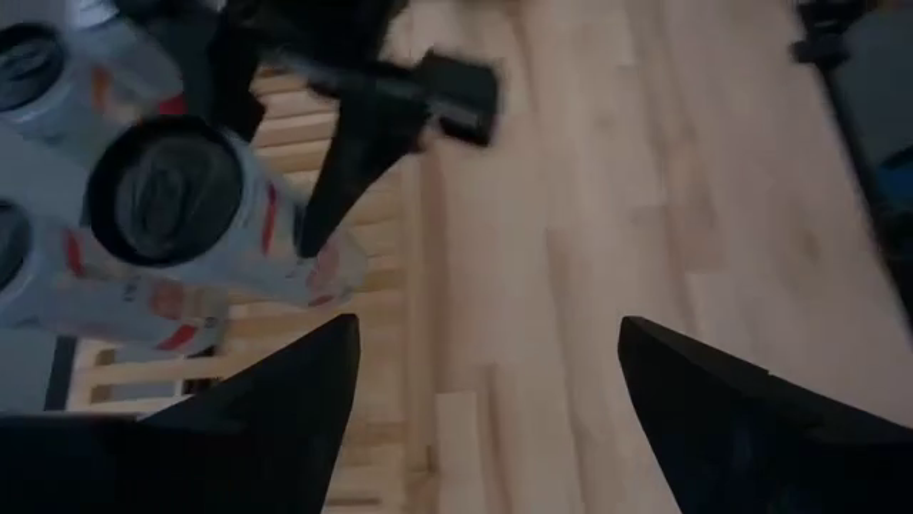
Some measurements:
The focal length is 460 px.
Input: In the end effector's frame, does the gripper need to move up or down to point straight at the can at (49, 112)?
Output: up
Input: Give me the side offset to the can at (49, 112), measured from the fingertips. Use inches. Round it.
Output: 9 to the left
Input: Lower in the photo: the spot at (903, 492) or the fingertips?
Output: the spot at (903, 492)
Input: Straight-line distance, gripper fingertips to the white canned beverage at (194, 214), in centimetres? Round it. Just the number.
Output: 11
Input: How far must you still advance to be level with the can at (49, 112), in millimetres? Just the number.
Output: 146
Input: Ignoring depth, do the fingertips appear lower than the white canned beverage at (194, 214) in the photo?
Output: yes
